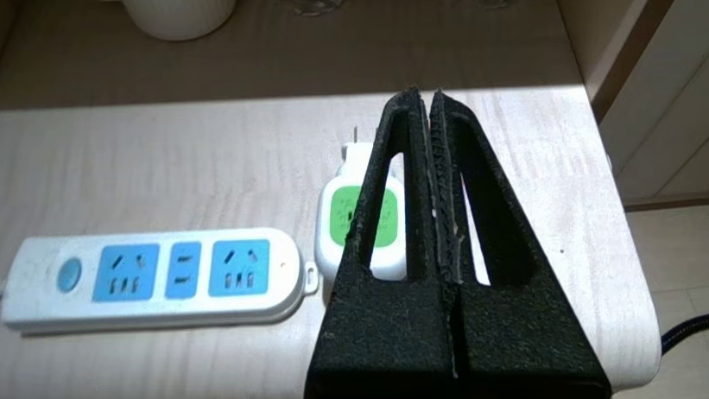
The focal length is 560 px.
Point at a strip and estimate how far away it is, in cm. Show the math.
Position in the image: (155, 275)
Edge pixels: (155, 233), (159, 327)
Span in the image = √((159 − 155)² + (327 − 233)²) = 94 px
True span ≈ 5.7 cm
Distance = focal length × true span / span in the image = 560 × 5.7 / 94 = 34.0 cm
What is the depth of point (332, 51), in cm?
46.3
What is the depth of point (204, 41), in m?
0.47
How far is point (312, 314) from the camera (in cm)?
35.0
